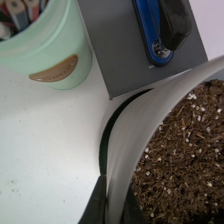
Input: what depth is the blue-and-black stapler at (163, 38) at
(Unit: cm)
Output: 15.6 centimeters
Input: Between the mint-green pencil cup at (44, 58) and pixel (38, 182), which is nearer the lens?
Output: the mint-green pencil cup at (44, 58)
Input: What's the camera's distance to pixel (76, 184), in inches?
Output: 9.1 inches
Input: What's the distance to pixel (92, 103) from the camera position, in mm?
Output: 230 millimeters
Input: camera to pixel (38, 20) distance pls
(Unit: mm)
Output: 76 millimeters
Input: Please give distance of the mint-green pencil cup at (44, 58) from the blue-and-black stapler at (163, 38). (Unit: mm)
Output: 138 millimeters
